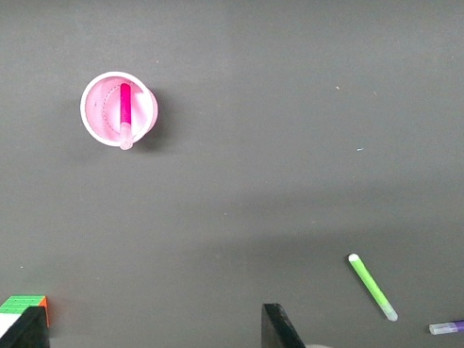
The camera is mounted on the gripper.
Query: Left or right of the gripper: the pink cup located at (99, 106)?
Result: left
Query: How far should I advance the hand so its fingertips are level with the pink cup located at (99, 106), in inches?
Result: approx. 14.2 in
